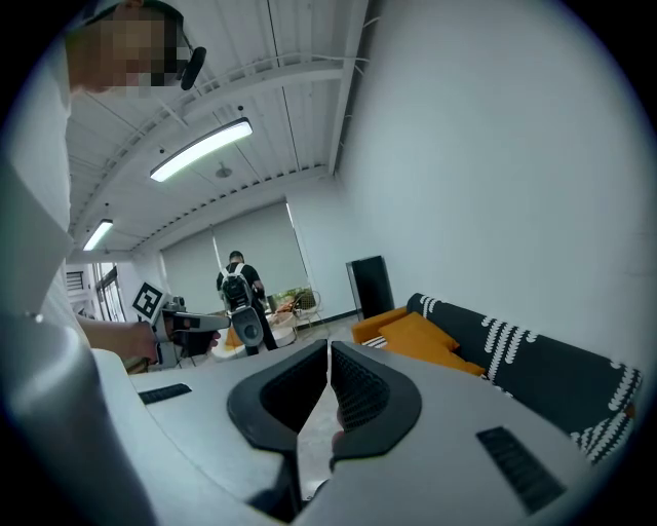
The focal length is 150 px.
**Question:** Tell me how far it is between the surface at (458, 178) and the surface at (203, 217). Use meters.
**Answer:** 3.52 m

**Question:** Which is nearer to the camera, would you say: the surface at (382, 327) or the surface at (285, 330)?
**Answer:** The surface at (382, 327)

**Question:** please estimate depth for the surface at (363, 196)
Use meters.
**Answer:** 1.78 m

**Question:** how far away is the surface at (285, 330) from the surface at (382, 327)
Use meters.
**Answer:** 1.60 m

**Question:** From where this photo was taken, how far away is the surface at (458, 178), in meters?
**Answer:** 0.57 m

**Question:** distance camera the surface at (206, 220)
Use meters.
**Answer:** 2.40 m

